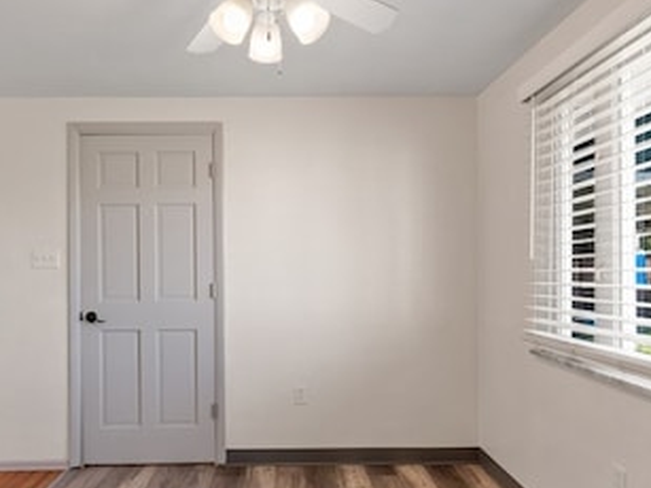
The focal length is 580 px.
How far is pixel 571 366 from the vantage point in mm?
2418

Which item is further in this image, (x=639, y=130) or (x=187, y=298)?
(x=187, y=298)

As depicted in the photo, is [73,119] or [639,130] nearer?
[639,130]

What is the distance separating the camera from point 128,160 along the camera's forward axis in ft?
11.7

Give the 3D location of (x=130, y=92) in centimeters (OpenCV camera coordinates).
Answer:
(-115, -88, 337)

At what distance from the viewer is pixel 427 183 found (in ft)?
11.9

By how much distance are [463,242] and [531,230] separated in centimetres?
78

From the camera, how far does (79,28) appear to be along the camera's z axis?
250cm

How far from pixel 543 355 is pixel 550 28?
145 cm

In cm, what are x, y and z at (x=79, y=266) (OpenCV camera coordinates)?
(-151, 14, 347)

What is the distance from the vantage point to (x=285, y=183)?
3.56 meters

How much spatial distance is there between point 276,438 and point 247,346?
58 centimetres

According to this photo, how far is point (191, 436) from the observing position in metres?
3.49

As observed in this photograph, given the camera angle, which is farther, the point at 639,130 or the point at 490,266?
the point at 490,266

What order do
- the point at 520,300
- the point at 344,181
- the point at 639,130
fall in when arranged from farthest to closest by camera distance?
the point at 344,181 → the point at 520,300 → the point at 639,130

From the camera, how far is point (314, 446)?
350cm

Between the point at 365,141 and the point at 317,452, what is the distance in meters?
1.92

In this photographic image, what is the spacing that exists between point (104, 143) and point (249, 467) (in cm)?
216

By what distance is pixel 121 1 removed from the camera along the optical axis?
2258 millimetres

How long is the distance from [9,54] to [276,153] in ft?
4.96

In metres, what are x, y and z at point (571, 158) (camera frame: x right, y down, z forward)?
(1.02, -0.36, 2.55)

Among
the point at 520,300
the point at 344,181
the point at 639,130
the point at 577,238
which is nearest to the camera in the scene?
the point at 639,130

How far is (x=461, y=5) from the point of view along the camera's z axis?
2413 mm
